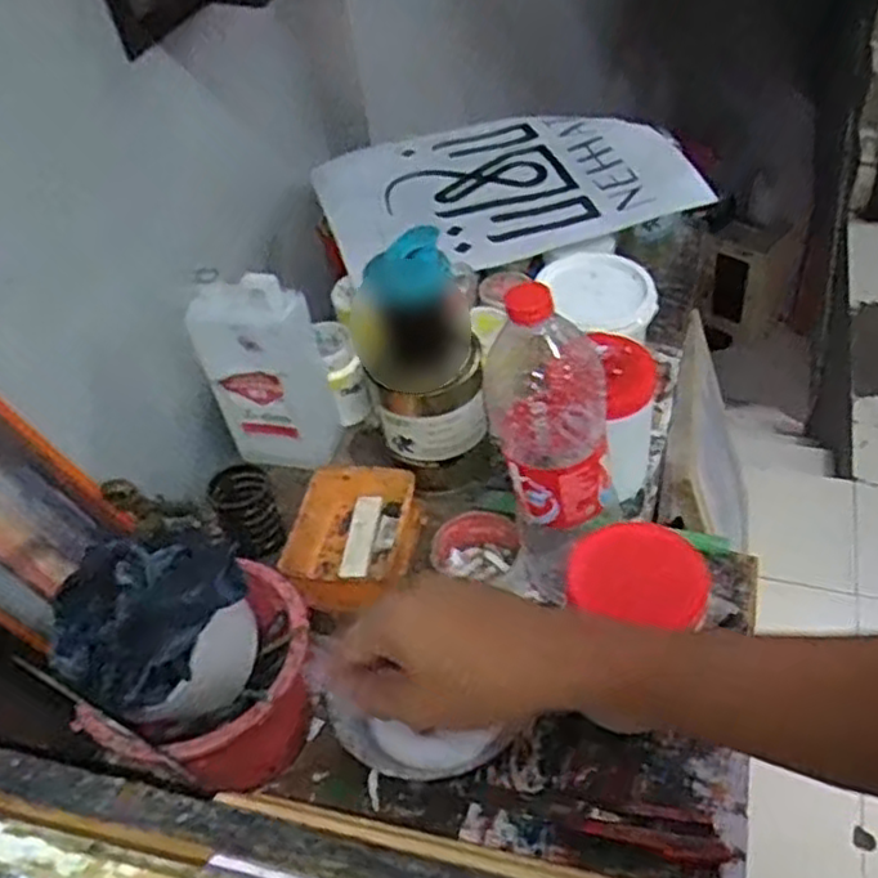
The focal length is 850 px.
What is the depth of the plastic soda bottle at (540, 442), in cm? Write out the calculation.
Edges: (538, 282), (559, 603)
True size: about 24.9 cm
Size in the image = sqrt((559 - 538)^2 + (603 - 282)^2) = 322 px
Depth = focal length * true size / size in the image = 850 * 24.9 / 322 = 65.7 cm
